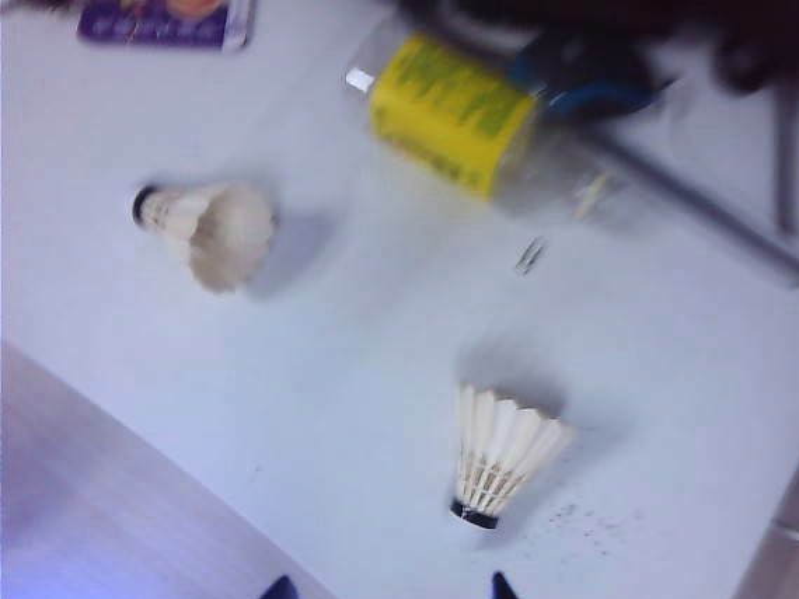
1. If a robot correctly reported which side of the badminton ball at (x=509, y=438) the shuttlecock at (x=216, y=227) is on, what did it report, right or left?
left
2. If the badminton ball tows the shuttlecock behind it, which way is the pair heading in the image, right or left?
right
